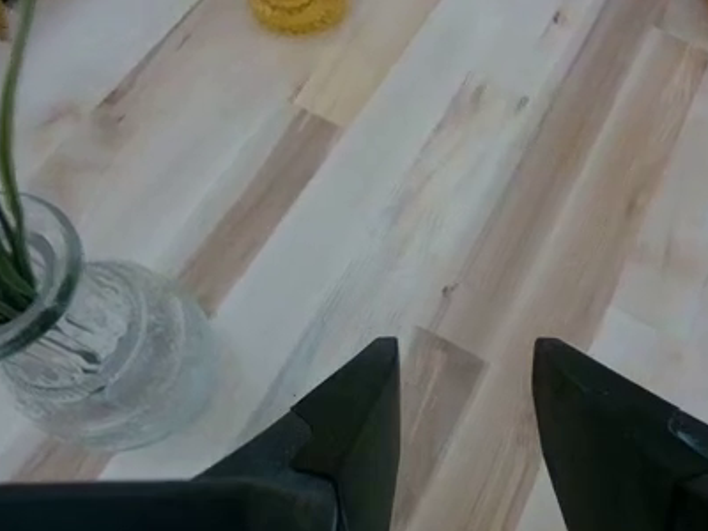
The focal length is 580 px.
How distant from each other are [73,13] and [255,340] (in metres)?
0.247

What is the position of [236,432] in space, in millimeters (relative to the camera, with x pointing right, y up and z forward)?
(-54, -78, 275)

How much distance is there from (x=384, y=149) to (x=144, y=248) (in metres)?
0.142

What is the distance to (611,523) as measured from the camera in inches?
2.77

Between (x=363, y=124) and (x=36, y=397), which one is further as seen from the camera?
(x=363, y=124)

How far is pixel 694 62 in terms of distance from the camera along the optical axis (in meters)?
0.355

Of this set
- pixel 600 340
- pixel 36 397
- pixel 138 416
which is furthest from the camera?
pixel 600 340

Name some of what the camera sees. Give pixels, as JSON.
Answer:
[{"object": "clear vase", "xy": [75, 342]}]

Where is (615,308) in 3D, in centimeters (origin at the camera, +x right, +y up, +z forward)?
(13.9, -2.3, 29.2)

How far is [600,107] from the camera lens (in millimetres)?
343

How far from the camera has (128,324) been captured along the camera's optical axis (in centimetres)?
20.9

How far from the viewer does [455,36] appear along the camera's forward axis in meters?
0.367

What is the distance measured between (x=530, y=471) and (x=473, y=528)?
0.037 meters

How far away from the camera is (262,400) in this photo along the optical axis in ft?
0.921

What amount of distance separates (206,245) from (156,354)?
0.100 meters

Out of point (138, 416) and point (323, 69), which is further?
point (323, 69)

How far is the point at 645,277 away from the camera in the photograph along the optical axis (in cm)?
29.8

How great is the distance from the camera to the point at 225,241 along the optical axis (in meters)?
0.313
